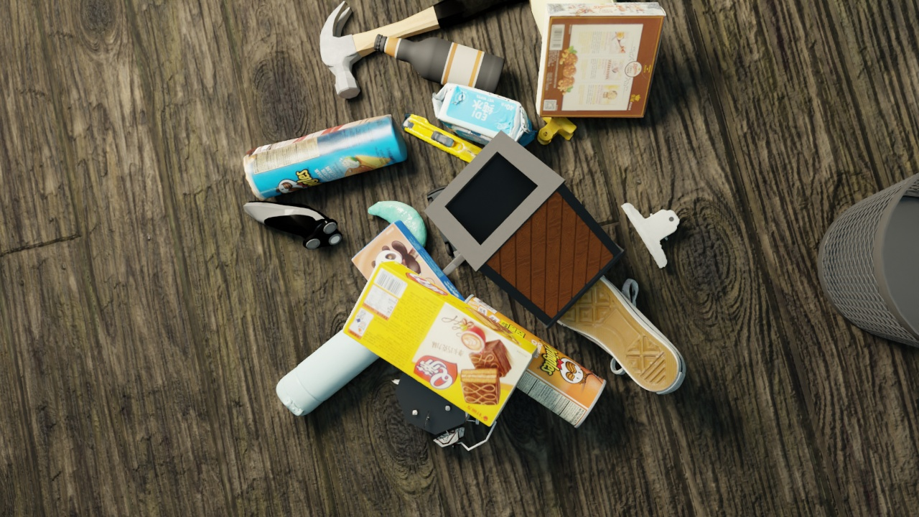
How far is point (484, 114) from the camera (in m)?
0.883
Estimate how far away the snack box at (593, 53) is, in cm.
86.0
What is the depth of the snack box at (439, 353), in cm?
85.3
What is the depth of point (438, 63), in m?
0.897
